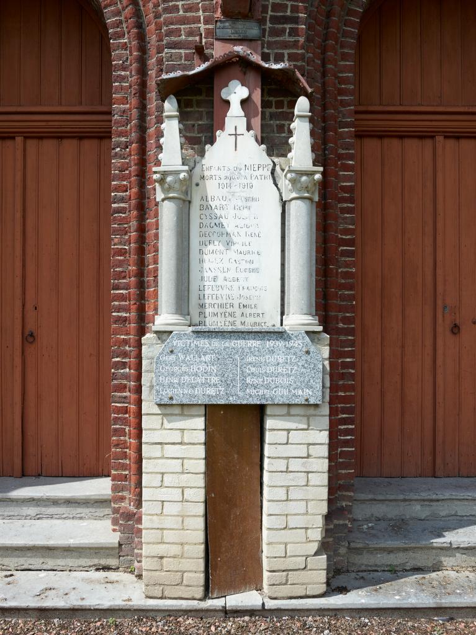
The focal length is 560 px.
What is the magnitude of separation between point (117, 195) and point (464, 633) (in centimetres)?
361

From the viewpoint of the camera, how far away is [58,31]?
15.3 ft

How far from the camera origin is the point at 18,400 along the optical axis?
4586 mm

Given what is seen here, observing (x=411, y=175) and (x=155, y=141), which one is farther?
(x=411, y=175)

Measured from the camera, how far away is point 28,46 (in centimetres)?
467

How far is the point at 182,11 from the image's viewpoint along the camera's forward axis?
12.3 feet

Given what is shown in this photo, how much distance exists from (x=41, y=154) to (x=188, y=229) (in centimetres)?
194

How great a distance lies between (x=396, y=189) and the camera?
4.61 metres

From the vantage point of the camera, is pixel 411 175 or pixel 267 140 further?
pixel 411 175

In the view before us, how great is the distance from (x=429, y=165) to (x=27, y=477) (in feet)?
13.9

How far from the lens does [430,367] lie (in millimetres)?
4629

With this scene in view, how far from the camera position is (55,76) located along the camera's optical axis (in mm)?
4645

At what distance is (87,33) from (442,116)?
302 centimetres

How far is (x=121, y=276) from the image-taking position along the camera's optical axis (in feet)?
13.1

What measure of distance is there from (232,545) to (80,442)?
1.70 metres

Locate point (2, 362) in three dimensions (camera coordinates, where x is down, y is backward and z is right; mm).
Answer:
(378, -4664, -1980)

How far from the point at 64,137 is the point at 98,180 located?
0.47 meters

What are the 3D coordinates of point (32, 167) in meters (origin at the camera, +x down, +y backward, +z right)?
(-1.26, -4.67, -1.73)

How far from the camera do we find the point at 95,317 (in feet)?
15.1

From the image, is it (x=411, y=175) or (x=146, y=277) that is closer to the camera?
(x=146, y=277)

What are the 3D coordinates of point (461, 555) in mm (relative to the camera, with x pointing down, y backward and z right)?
(1677, -3914, 1574)
